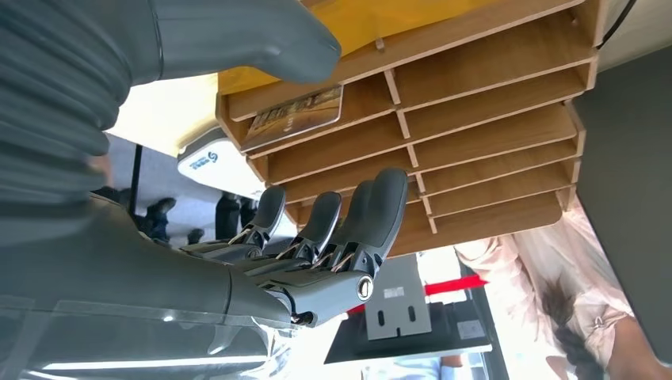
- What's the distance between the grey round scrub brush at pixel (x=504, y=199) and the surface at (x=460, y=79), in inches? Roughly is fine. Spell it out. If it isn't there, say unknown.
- unknown
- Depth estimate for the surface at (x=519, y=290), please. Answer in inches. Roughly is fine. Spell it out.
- thirty-eight inches
